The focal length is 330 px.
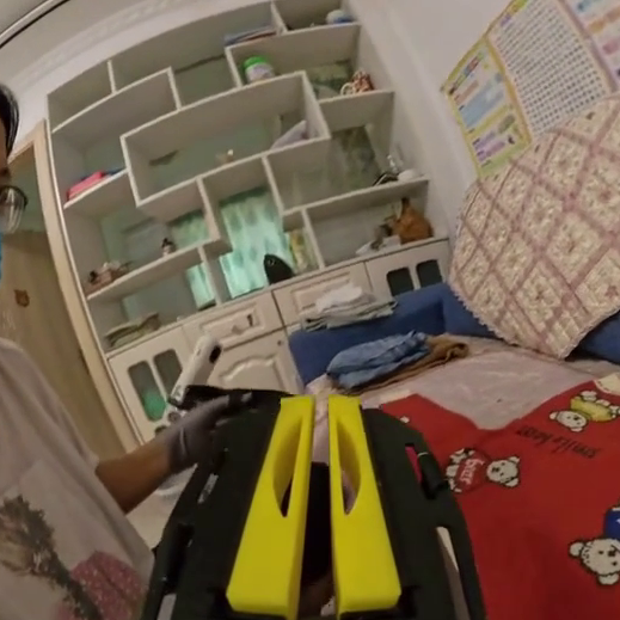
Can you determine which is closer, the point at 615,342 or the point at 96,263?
the point at 615,342

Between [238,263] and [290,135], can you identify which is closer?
[290,135]

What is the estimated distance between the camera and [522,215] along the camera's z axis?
924mm

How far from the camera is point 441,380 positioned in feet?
2.899

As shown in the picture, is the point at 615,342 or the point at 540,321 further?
the point at 540,321

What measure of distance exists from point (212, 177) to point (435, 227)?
1.439m

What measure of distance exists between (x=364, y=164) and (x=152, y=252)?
183.9cm

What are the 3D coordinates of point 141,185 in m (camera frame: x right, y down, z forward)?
(-1.111, -0.879, 2.081)

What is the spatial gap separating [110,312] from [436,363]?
2.191 meters

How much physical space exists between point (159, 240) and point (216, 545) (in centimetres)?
280.2

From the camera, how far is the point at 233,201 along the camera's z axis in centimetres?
251.0

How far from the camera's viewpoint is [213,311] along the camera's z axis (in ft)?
6.301

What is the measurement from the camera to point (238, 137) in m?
2.612

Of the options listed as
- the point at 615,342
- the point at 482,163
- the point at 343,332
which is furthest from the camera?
the point at 482,163

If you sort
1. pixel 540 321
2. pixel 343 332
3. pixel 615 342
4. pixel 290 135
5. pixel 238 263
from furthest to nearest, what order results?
1. pixel 238 263
2. pixel 290 135
3. pixel 343 332
4. pixel 540 321
5. pixel 615 342

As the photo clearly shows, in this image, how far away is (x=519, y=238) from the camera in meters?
0.934

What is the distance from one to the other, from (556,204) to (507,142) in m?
0.948

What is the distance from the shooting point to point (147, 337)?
194.3cm

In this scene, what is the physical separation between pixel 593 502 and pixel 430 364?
79.2 centimetres

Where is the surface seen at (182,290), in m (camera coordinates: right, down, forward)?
(-0.980, -0.179, 2.523)

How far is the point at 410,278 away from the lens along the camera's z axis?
1.993 meters

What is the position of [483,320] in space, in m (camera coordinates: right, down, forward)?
(0.600, 0.013, 1.081)

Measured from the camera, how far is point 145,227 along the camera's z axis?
2.547 metres
